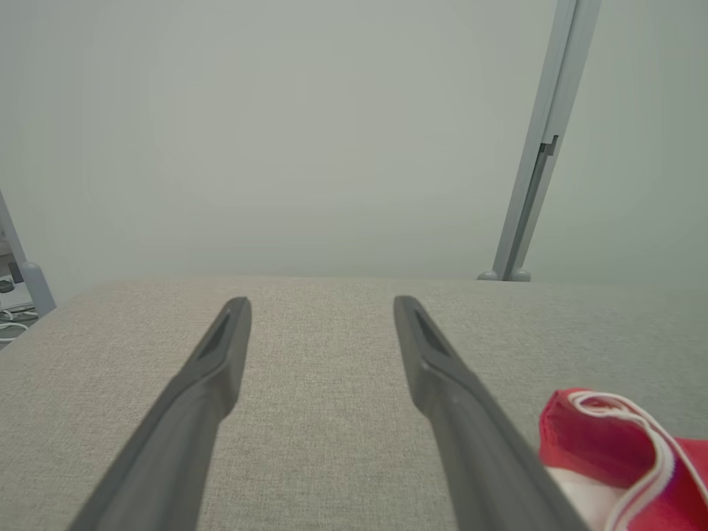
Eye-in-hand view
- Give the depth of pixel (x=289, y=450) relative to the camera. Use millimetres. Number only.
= 211
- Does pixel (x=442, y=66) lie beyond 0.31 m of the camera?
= yes
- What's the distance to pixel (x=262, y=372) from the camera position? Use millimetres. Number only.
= 271
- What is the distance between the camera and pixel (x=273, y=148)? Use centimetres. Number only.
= 63
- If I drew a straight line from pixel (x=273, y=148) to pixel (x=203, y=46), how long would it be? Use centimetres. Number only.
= 18
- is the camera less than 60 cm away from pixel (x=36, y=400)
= yes
